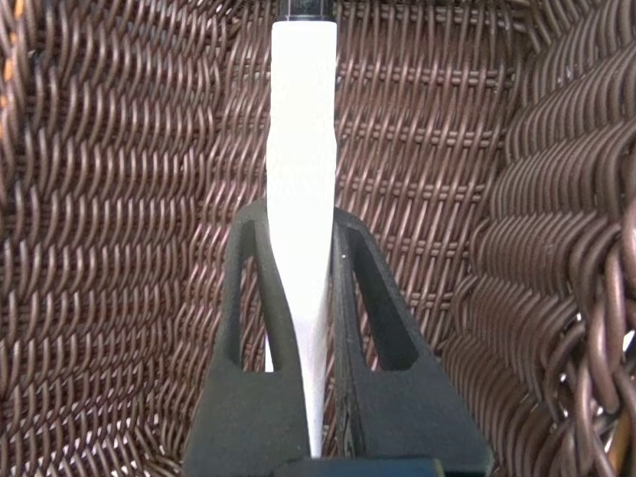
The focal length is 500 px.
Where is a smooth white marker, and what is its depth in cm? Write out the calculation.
Position in the image: (299, 159)
Endpoints: (269, 224), (331, 226)
Span in the image = √((331 − 269)² + (226 − 224)²) = 62 px
Physical span ≈ 1.5 cm
Distance = focal length × physical span ÷ span in the image = 500 × 1.5 ÷ 62 = 12.1 cm
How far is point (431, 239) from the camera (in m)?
0.191
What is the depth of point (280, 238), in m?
0.120
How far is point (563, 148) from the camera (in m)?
0.131
